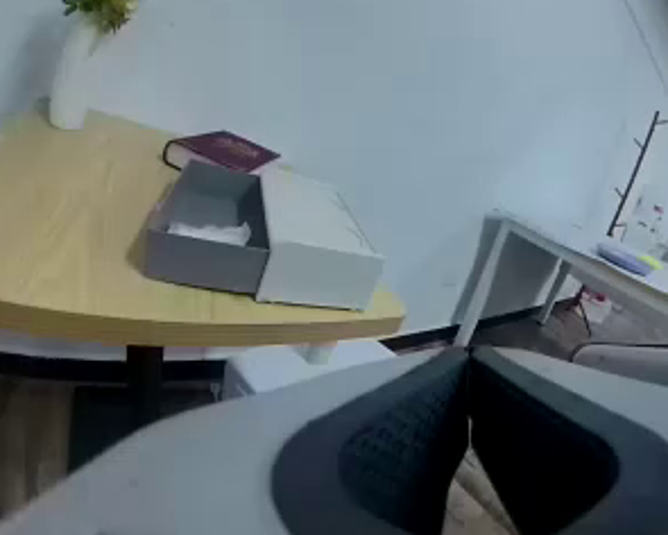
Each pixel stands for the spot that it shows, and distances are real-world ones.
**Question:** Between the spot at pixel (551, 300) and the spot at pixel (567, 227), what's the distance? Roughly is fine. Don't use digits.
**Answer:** twenty-nine inches

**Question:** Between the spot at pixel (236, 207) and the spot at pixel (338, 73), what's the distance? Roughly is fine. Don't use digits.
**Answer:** twenty inches

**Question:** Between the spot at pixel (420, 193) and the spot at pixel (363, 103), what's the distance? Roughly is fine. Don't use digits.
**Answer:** fifteen inches

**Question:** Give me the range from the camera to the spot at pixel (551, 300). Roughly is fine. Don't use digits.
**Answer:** seventy-six inches

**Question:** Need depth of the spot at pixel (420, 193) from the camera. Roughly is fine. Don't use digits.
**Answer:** forty-five inches

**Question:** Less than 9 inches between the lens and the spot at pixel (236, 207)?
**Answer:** nope

